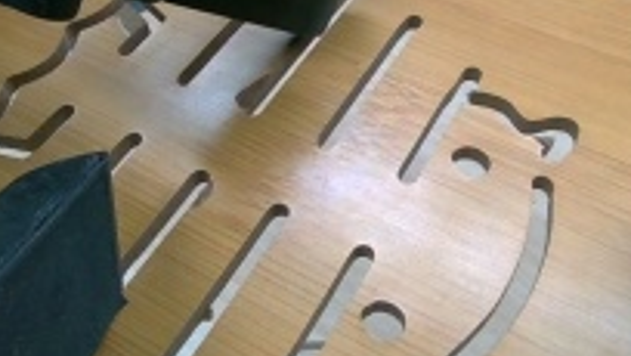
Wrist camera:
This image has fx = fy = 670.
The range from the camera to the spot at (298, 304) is 9.1 cm.
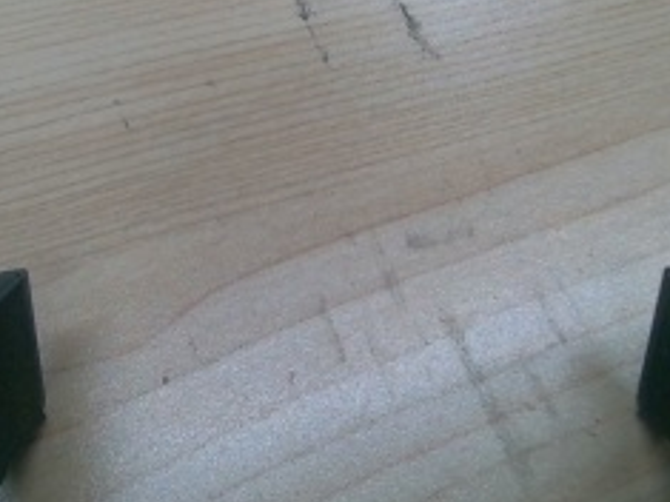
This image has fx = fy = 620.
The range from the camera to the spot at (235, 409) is 9.5 cm.
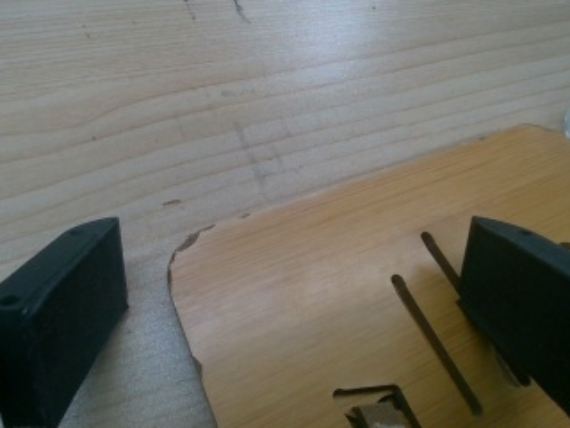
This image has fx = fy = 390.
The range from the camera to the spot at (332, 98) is 14.7 cm.
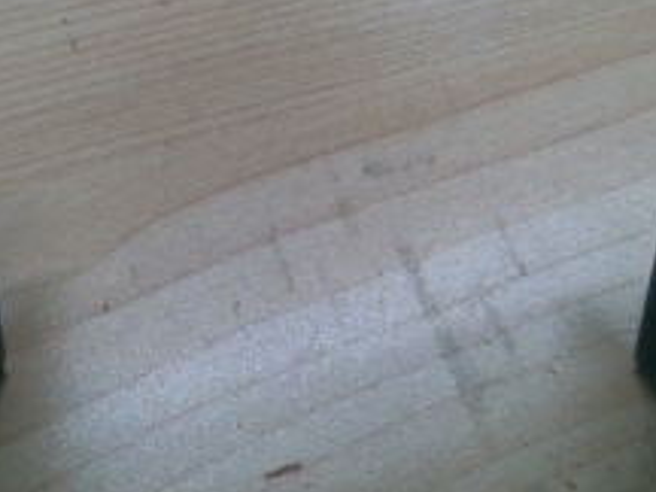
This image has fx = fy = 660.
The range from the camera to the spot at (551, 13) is 12.9 cm.
